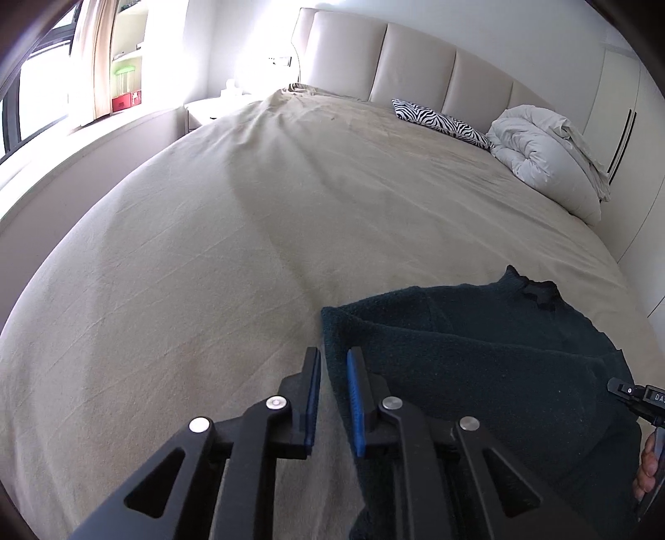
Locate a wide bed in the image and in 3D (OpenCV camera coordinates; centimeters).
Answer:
(249, 216), at (-7.5, -6.3, 21.9)

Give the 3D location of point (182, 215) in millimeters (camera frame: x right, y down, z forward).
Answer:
(-140, -66, 203)

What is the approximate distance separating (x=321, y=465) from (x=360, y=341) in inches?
3.04

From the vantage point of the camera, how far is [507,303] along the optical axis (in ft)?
0.71

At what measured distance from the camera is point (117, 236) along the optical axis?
167mm

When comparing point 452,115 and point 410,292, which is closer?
point 410,292

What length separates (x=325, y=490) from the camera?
91mm

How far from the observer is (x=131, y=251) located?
160 mm

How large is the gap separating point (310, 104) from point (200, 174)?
82.1cm

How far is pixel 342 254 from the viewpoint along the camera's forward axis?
21.1 cm

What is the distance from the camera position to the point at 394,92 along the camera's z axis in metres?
1.15

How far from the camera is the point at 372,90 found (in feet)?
3.85

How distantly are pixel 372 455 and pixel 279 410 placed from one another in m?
0.03

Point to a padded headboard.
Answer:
[416,62]

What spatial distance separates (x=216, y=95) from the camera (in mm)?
1327

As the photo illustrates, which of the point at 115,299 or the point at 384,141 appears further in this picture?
the point at 384,141

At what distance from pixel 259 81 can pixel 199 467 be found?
193.3 centimetres

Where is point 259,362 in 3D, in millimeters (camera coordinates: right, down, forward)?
(-40, 42, 131)

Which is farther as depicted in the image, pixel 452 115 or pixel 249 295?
pixel 452 115
